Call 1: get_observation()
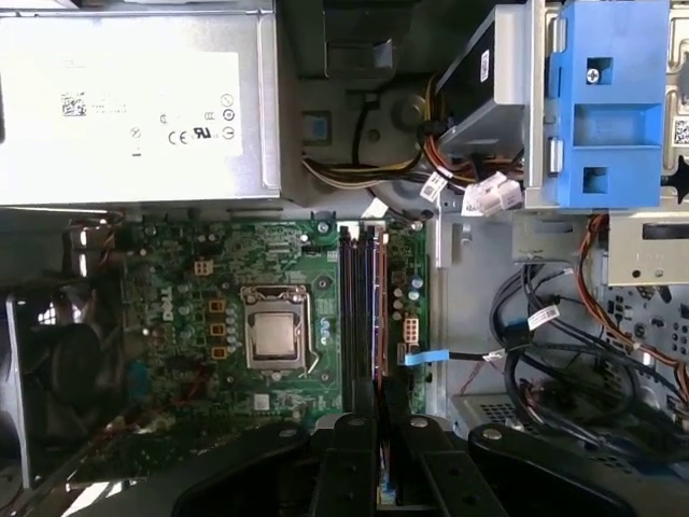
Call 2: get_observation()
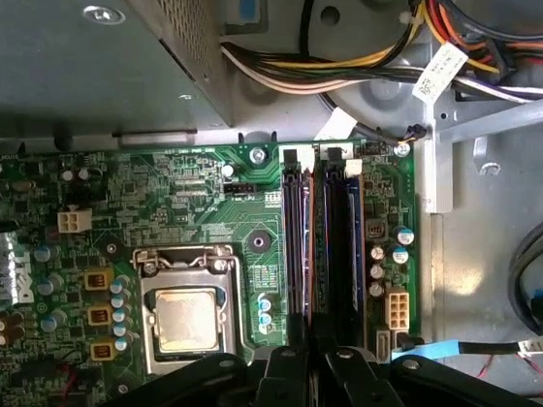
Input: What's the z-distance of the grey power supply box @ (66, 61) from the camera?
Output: 8.5 centimeters
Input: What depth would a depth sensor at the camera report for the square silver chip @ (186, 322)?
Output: 19.3 centimeters
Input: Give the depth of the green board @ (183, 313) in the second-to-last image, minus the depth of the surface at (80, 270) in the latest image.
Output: 12.8 centimeters
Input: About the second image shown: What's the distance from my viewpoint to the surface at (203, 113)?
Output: 15.5 centimeters
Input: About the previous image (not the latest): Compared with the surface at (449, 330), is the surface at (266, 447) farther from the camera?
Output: nope
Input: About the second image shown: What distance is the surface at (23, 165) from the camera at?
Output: 19.3 centimeters
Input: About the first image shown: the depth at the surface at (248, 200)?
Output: 18.9 centimeters
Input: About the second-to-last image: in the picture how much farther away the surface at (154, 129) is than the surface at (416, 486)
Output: 8.3 centimeters
